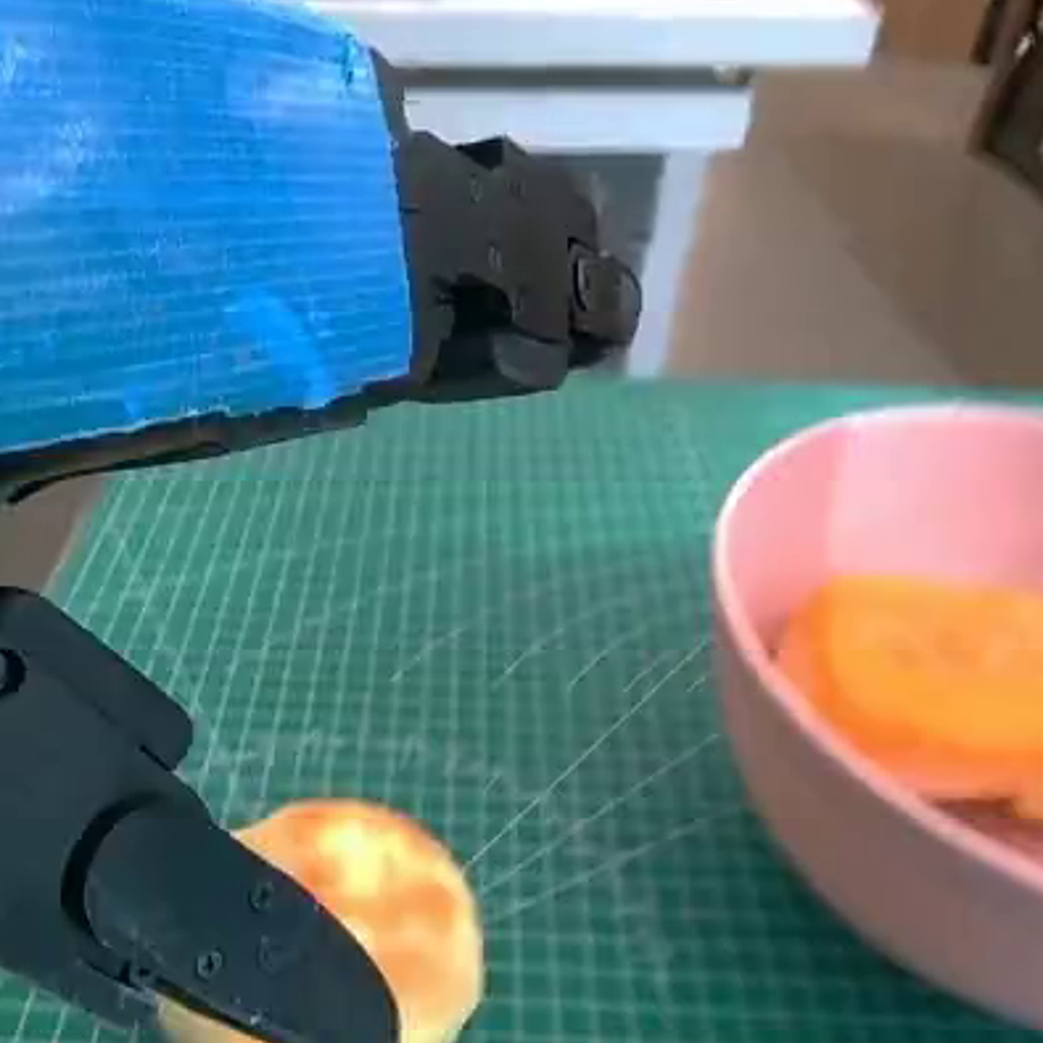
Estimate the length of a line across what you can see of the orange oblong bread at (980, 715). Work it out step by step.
True span ≈ 6.3 cm
Edge pixels: (964, 799), (1007, 586)
Apparent span = √((1007 − 964)² + (799 − 586)²) = 217 px
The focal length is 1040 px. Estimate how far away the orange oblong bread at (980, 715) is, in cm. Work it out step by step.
Distance from the camera = focal length × true span / apparent span = 1040 × 6.3 / 217 = 30.2 cm
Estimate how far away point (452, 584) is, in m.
0.395
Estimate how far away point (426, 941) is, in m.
0.236
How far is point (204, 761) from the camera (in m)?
0.324
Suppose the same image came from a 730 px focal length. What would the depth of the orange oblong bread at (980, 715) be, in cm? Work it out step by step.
Distance from the camera = focal length × true span / apparent span = 730 × 6.3 / 217 = 21.2 cm
